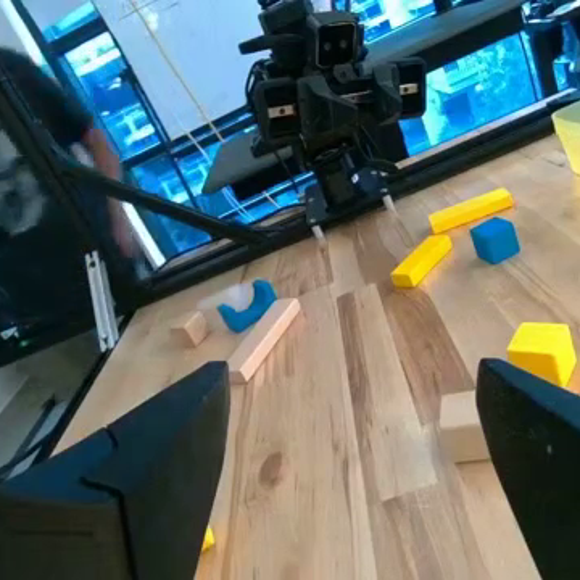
the plain tan block located at x=463, y=437 side relative to gripper (left/right) = Right.
claw tip to the blue block located at x=495, y=239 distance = 404 millimeters.
Tool tip up/down in camera frame to the plain tan block located at x=463, y=437 = Down.
the plain tan block located at x=463, y=437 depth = 295 millimeters.
